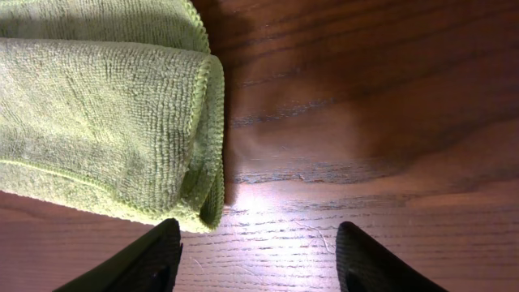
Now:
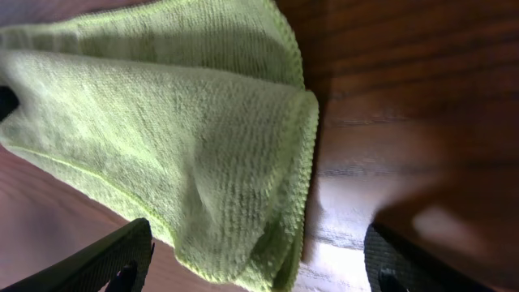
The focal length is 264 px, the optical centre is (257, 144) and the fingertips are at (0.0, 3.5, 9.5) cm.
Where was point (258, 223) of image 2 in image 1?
[183, 157]
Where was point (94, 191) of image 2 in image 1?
[11, 183]
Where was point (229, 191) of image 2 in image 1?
[158, 129]
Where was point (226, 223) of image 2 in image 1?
[157, 156]
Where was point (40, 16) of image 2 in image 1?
out of view
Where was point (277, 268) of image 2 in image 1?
[203, 200]
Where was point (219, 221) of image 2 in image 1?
[151, 156]
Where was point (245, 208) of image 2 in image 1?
[171, 142]
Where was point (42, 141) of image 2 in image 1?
out of view
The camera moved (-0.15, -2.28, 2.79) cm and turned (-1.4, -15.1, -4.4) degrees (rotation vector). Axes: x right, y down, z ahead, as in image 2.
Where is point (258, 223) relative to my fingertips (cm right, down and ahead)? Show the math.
Same point in image 1: (183, 157)
Lens distortion: small
With the camera's turn undone = (183, 157) rotated by (1.4, 15.1, 4.4) degrees = (254, 147)
Disparity in y = 147 − 223 = -76 px
Pixels from centre = 147 − 144 = 3 px
Depth = (focal length × move down − pixels from centre × move ahead) / disparity = (264 × (-2.28) − 3 × 2.79) / (-76) = (-601.92 − 8.37) / (-76) = -610.29 / (-76) = 8.0 cm
Right of the camera = (x − centre x) × depth / focal length = (258 − 257) × 8.0 / 264 = 0.0 cm
Down from the camera = (y − centre y) × depth / focal length = (223 − 144) × 8.0 / 264 = 2.4 cm
From the fingertips = (right, down, depth) − fingertips = (0.0, 2.4, 8.0) − (0.0, 3.5, 9.5) = (0.0, -1.1, -1.5) cm
Would the fingertips close on that exact spot? maybe
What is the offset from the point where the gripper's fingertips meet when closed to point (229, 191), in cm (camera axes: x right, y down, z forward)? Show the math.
Same point in image 1: (158, 129)
Lens distortion: small
With the camera's turn undone = (158, 129) rotated by (1.4, 15.1, 4.4) degrees = (233, 119)
Disparity in y = 119 − 191 = -72 px
Pixels from centre = 119 − 144 = -25 px
Depth = (focal length × move down − pixels from centre × move ahead) / disparity = (264 × (-2.28) − (-25) × 2.79) / (-72) = (-601.92 − (-69.75)) / (-72) = -532.17 / (-72) = 7.4 cm
Right of the camera = (x − centre x) × depth / focal length = (229 − 257) × 7.4 / 264 = -0.8 cm
Down from the camera = (y − centre y) × depth / focal length = (191 − 144) × 7.4 / 264 = 1.3 cm
From the fingertips = (right, down, depth) − fingertips = (-0.8, 1.3, 7.4) − (0.0, 3.5, 9.5) = (-0.8, -2.2, -2.1) cm
Would the fingertips close on that exact spot? no
